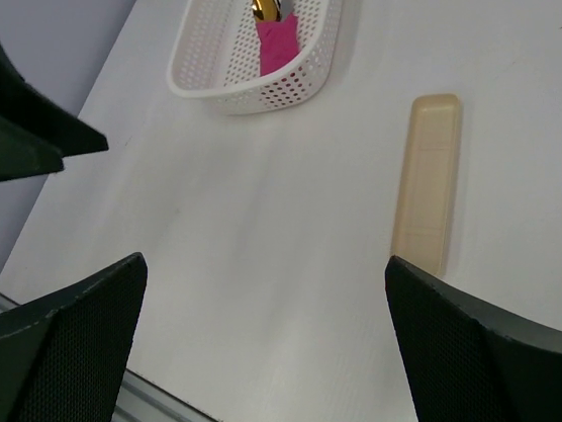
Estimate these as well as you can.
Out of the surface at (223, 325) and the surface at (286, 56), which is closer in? the surface at (223, 325)
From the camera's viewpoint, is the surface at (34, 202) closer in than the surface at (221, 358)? no
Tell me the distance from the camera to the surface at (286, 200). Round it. 19 inches
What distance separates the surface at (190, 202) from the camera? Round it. 22 inches
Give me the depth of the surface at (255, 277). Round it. 18 inches
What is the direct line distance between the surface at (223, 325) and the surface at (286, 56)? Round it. 14 inches
